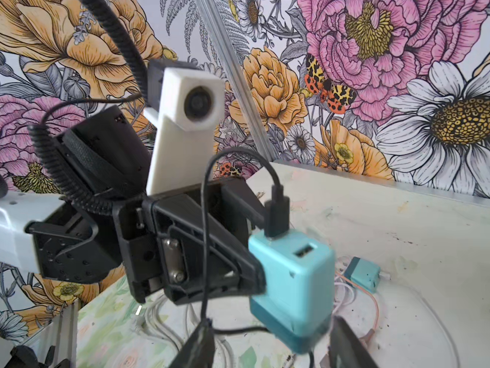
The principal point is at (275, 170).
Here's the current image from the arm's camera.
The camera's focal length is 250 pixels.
[request] how far is the black plug from the camera along each axis (x right, y down, z forward)? give three numbers in inches.
[reply] (0.2, 0.3, 4.7)
[request] How would the fingertips need to move, in inches along the camera axes x right, y down, z forward, to reach the teal cube charger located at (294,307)? Give x, y, z.
[reply] (0.4, -0.1, 0.6)
